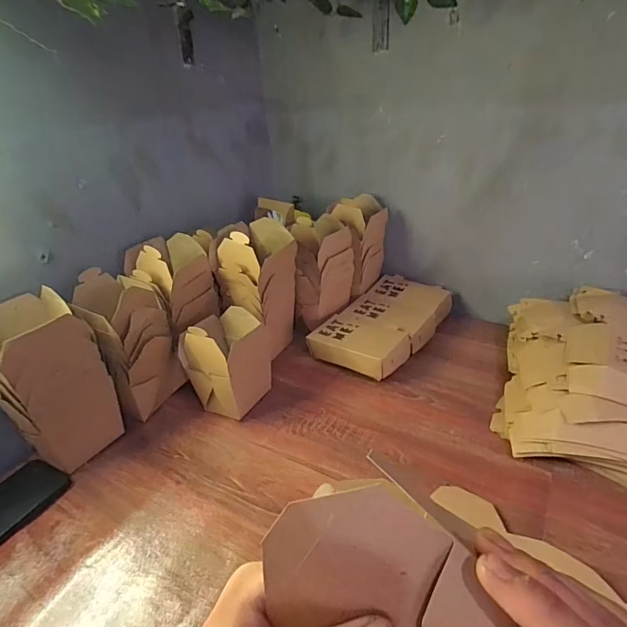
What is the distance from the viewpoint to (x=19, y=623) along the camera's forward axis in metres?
0.384

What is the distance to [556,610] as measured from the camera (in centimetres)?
13.1

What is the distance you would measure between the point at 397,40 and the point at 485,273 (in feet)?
1.424

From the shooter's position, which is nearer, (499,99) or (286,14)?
(499,99)

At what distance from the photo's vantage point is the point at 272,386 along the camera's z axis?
659mm

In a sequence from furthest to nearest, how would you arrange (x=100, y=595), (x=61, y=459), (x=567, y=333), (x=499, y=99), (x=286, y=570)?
1. (x=499, y=99)
2. (x=567, y=333)
3. (x=61, y=459)
4. (x=100, y=595)
5. (x=286, y=570)

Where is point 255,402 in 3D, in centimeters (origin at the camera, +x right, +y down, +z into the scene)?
(-8.5, 13.3, 61.9)

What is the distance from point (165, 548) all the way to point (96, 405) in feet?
0.662

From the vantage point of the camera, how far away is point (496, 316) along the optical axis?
2.612 ft

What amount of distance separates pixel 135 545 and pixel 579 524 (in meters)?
0.472

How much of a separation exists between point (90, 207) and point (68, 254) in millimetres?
74

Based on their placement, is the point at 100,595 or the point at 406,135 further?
the point at 406,135

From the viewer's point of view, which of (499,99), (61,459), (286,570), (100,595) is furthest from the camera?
(499,99)

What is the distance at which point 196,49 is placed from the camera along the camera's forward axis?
694 mm

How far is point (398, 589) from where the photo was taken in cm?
16.4

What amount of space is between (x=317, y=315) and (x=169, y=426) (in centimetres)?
30.7

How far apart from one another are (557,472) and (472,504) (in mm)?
124

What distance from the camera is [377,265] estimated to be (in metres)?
0.855

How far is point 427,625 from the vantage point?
0.158m

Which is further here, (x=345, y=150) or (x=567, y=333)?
(x=345, y=150)

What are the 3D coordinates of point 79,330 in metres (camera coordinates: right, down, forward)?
(-0.276, 0.020, 0.492)

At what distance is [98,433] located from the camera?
1.806 feet

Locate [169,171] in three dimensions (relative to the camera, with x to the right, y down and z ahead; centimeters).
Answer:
(-24.7, -24.3, 71.5)
